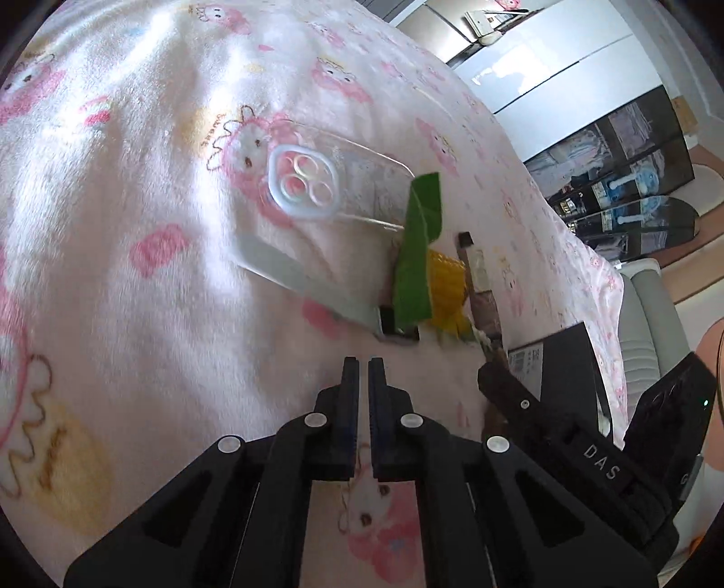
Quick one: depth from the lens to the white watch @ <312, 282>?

I'd estimate 13.5 cm.

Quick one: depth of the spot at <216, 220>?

I'd estimate 10.8 cm.

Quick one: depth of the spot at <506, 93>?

I'd estimate 120.3 cm.

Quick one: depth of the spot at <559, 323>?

I'd estimate 48.3 cm.

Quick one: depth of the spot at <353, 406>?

I'd estimate 8.6 cm.

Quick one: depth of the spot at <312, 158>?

I'd estimate 15.5 cm.

